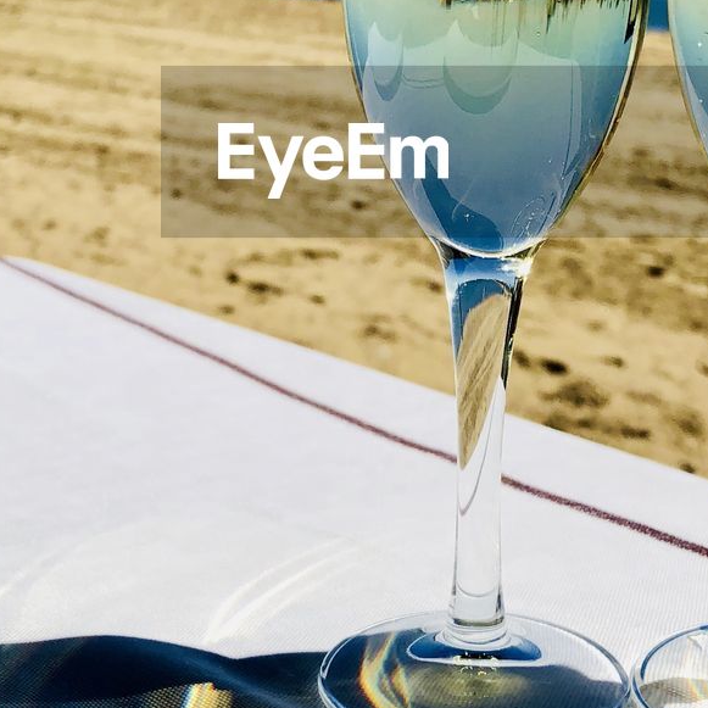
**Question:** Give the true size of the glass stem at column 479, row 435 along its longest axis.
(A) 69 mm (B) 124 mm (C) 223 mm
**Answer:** (A) 69 mm

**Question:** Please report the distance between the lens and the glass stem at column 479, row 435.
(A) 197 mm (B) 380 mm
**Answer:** (B) 380 mm

